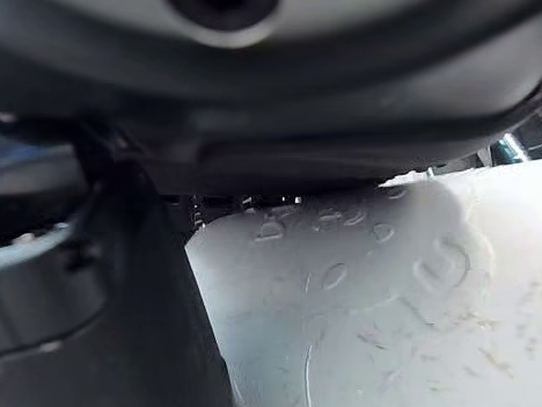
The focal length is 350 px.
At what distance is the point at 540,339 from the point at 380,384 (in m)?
0.031

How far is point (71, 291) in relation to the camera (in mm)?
46

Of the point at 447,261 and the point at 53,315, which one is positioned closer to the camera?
the point at 53,315

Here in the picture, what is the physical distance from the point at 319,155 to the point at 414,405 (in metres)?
0.052

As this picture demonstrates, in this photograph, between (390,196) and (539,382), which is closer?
(539,382)

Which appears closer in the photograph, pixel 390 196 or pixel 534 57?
pixel 534 57

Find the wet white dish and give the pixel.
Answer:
[415,329]

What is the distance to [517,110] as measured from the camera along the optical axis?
6.3 centimetres

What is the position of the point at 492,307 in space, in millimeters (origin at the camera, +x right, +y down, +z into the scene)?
(46, 22, 72)

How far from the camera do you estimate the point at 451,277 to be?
7.8cm

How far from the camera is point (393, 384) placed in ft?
0.230

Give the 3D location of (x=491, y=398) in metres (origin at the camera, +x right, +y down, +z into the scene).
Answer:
(0.041, 0.036, 0.063)

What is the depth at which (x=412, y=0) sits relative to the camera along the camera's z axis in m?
0.046

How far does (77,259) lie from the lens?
47 millimetres

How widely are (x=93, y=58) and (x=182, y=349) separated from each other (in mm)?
48

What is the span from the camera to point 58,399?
4.7 centimetres

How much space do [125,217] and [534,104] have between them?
0.239ft

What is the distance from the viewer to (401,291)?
0.262ft
